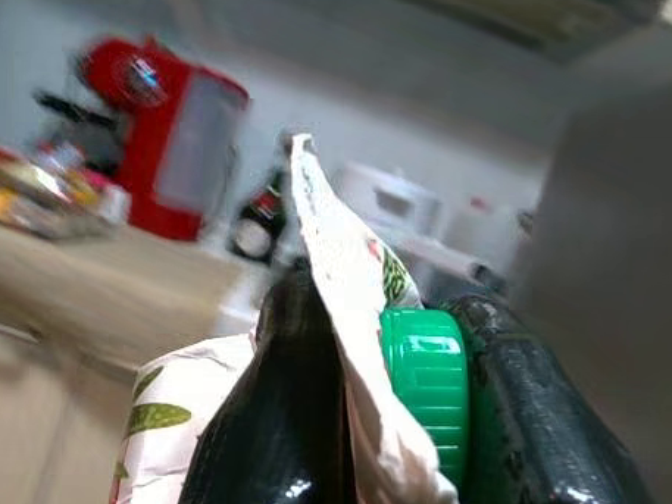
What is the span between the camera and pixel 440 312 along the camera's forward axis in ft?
0.27

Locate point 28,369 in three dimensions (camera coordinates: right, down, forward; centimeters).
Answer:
(-29.8, 11.4, 58.0)

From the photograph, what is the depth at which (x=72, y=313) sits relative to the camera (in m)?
0.55

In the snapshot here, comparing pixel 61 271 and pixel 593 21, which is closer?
pixel 61 271

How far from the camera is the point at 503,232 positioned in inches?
38.41

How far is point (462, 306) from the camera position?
8.1cm

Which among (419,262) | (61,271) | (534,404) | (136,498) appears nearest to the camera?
(534,404)

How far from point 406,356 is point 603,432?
0.02 metres

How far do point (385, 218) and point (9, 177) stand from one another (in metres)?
0.49

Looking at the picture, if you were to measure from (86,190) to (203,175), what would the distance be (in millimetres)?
264

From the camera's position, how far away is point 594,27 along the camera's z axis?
969 millimetres

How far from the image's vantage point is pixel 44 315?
0.55 m

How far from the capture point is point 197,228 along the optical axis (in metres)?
0.96

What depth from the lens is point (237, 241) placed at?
1017 mm

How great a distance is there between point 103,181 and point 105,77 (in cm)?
18.5

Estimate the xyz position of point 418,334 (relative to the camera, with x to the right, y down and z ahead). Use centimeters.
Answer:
(1.1, 1.1, 7.6)

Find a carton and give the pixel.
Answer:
(359, 396)

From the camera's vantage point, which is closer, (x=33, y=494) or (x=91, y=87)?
(x=33, y=494)
